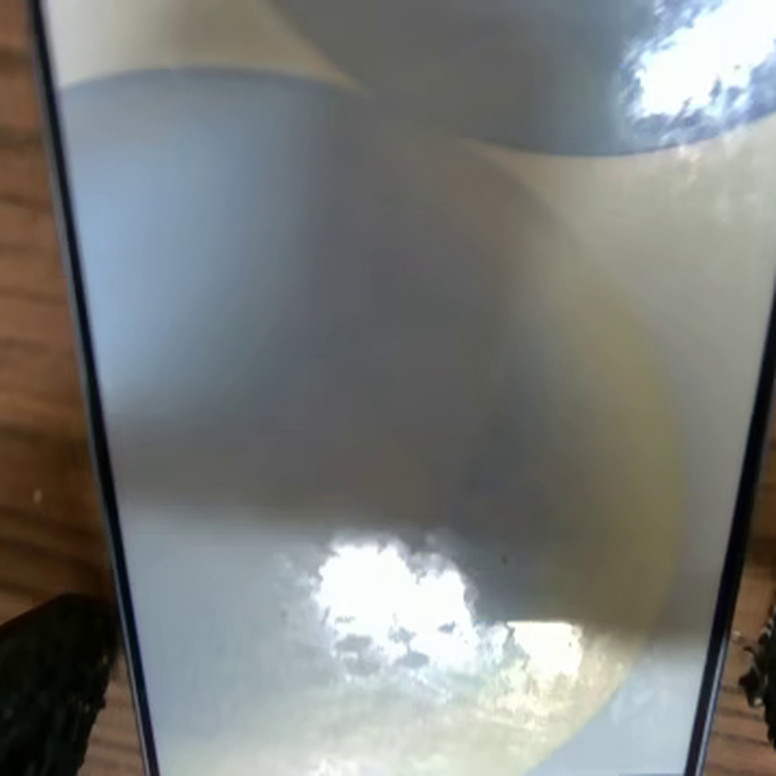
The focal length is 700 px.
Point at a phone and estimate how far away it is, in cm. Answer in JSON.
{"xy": [434, 212], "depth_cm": 7.4}
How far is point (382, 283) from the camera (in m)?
0.077
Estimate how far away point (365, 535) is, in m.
0.089
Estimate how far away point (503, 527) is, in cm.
8.8
